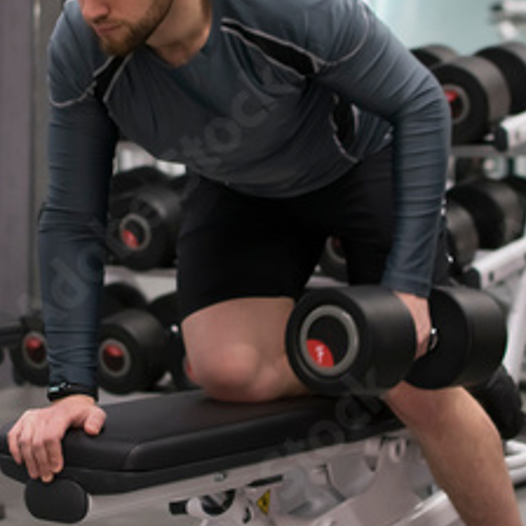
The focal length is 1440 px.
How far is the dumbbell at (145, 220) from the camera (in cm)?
389.8
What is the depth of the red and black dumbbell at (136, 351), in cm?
384.8
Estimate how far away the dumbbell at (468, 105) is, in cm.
350.2
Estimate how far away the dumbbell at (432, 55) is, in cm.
390.8
